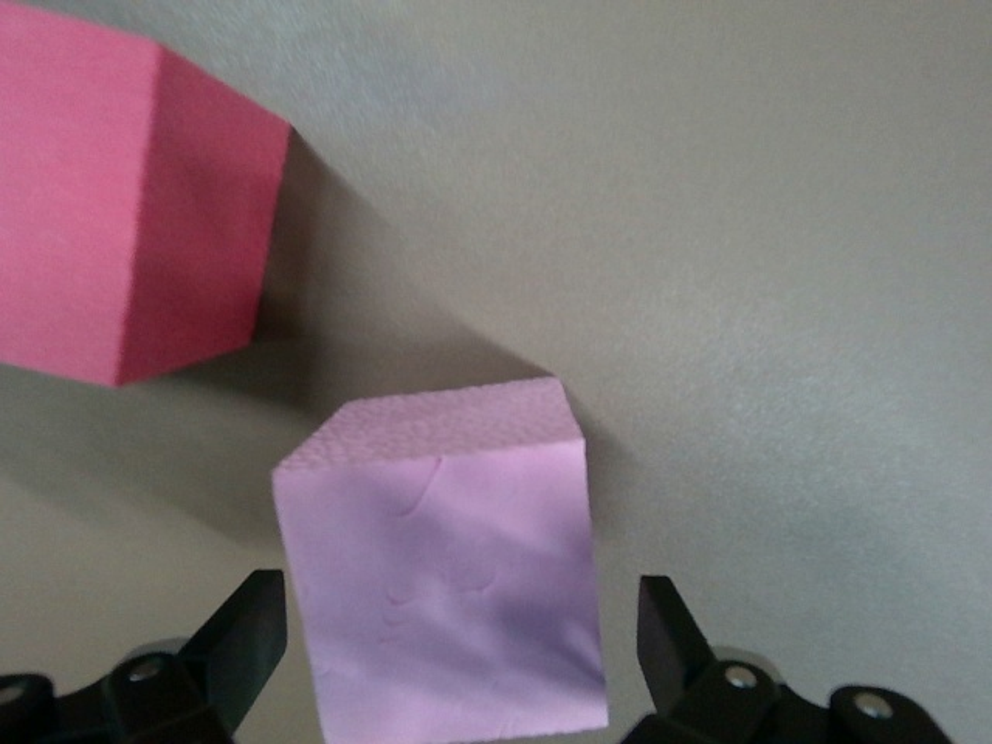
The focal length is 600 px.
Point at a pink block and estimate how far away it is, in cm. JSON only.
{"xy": [143, 166], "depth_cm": 10.0}
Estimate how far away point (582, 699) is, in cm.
12.0
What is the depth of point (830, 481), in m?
0.174
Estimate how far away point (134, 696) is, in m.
0.097
